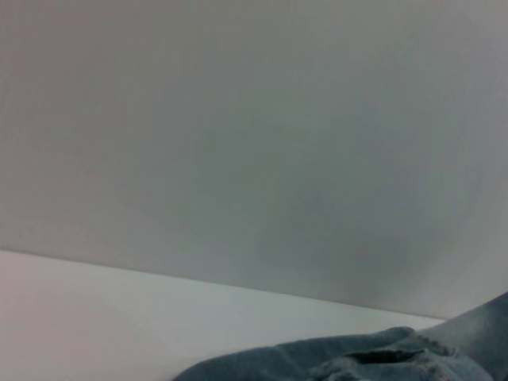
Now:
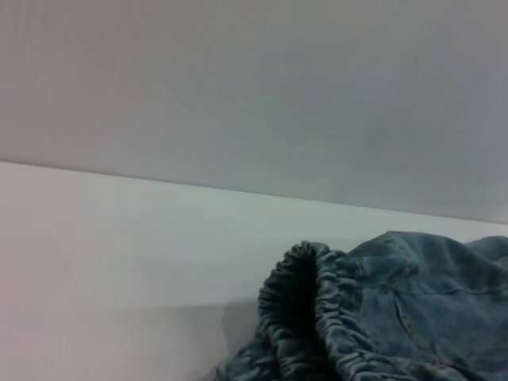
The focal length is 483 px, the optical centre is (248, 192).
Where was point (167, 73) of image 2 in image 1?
[66, 147]
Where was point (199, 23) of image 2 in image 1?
[103, 101]
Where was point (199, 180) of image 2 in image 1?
[96, 261]
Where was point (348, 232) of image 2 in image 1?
[254, 320]
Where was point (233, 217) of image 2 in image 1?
[129, 302]
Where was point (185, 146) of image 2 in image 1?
[81, 224]
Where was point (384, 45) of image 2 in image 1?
[290, 138]
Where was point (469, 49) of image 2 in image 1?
[370, 147]
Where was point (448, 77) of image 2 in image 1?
[351, 171]
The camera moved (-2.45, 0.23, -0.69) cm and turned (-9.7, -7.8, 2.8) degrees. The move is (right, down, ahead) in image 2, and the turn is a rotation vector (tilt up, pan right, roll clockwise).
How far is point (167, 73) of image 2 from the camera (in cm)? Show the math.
Same point in image 1: (66, 147)
Lens distortion: small
Corrected for the turn = (66, 147) rotated by (9.7, 7.8, -2.8) degrees = (130, 73)
Disparity in x = 130 - 167 = -37 px
Pixels from centre = 130 - 248 = -118 px
Depth = (focal length · move right - pixels from centre · move ahead) / disparity = (483 · (-2.45) - (-118) · (-0.69)) / (-37) = (-1183.35 - 81.42) / (-37) = -1264.77 / (-37) = 34.2 cm
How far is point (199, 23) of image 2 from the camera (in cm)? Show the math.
Same point in image 1: (103, 101)
Lens distortion: small
Corrected for the turn = (103, 101) rotated by (9.7, 7.8, -2.8) degrees = (161, 23)
Disparity in x = 161 - 199 = -38 px
Pixels from centre = 161 - 248 = -87 px
Depth = (focal length · move right - pixels from centre · move ahead) / disparity = (483 · (-2.45) - (-87) · (-0.69)) / (-38) = (-1183.35 - 60.03) / (-38) = -1243.38 / (-38) = 32.7 cm
